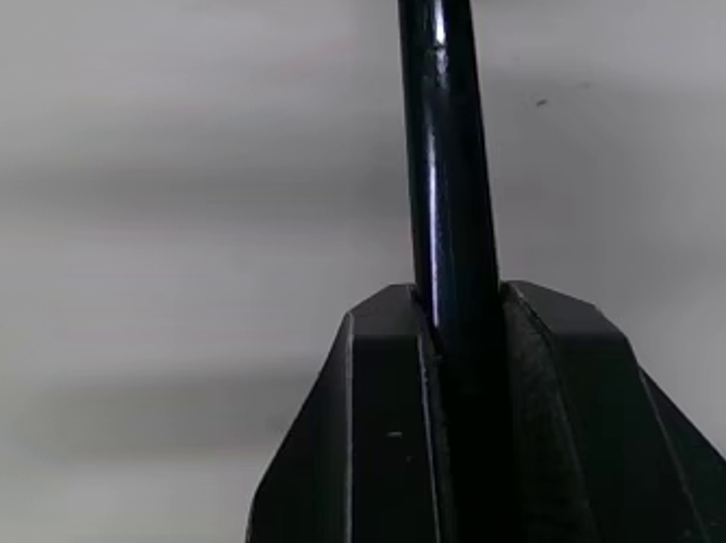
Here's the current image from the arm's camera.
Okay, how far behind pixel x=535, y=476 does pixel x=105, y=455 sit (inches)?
3 inches
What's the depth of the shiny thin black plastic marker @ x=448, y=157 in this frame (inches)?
4 inches
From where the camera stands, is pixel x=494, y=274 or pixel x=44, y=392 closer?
Pixel x=494, y=274
